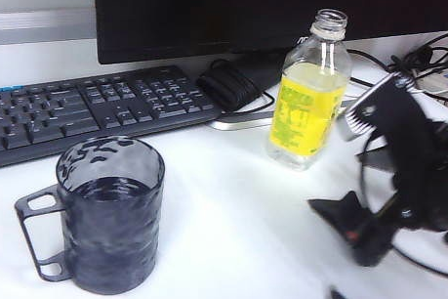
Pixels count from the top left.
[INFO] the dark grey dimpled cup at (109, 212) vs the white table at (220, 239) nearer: the dark grey dimpled cup
